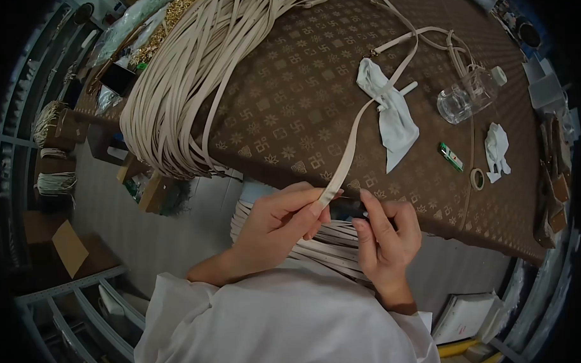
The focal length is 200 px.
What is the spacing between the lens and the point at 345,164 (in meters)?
0.189

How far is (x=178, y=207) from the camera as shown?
3.613 feet

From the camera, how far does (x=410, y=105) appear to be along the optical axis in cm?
30.6

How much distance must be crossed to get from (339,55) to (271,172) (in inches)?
10.58

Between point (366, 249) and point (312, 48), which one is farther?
point (312, 48)

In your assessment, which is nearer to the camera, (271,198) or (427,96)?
(271,198)

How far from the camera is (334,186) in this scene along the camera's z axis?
186 millimetres

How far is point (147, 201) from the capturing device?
0.953 m

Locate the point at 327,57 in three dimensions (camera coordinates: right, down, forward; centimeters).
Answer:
(7.2, -24.5, 32.3)

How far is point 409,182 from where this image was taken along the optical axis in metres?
0.294

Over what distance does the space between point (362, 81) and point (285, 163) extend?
209mm

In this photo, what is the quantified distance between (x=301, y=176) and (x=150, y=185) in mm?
1002

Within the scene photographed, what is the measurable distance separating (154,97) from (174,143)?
106mm

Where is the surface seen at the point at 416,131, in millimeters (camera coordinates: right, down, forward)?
(223, -89, 285)

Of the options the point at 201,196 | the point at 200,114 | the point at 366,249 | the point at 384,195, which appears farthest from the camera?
the point at 201,196

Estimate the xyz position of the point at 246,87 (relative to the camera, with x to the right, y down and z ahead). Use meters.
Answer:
(-0.083, -0.176, 0.331)

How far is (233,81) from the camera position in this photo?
13.15 inches

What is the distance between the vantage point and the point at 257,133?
0.322 metres

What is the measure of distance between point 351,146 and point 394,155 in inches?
5.77

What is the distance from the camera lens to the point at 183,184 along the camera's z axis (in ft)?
3.469

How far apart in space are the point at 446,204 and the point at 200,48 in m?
0.561

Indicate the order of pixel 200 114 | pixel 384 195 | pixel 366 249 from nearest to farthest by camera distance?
pixel 366 249, pixel 384 195, pixel 200 114

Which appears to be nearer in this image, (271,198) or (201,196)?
(271,198)
